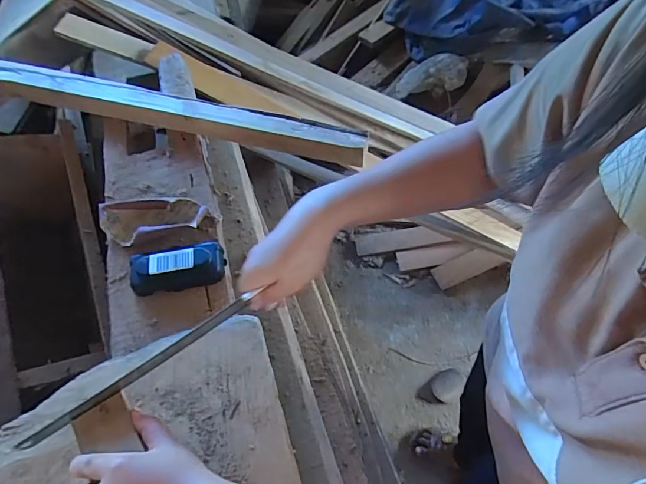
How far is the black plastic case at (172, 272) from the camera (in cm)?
51.2
